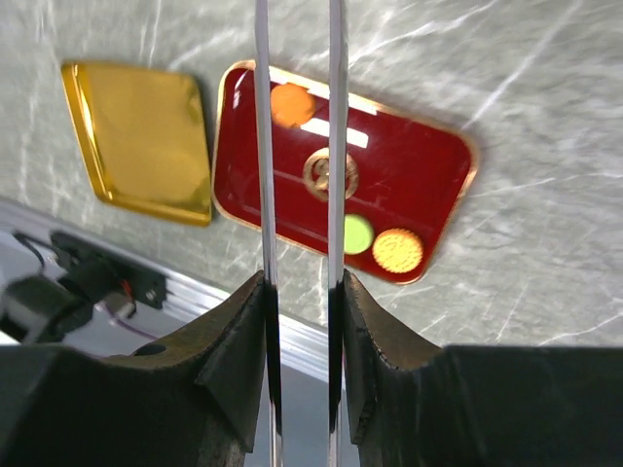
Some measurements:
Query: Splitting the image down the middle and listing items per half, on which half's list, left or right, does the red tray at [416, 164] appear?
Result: right
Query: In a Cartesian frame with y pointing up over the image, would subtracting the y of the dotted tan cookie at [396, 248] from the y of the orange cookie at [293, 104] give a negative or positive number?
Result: positive
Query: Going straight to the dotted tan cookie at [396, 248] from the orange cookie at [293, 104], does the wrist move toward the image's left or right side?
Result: right
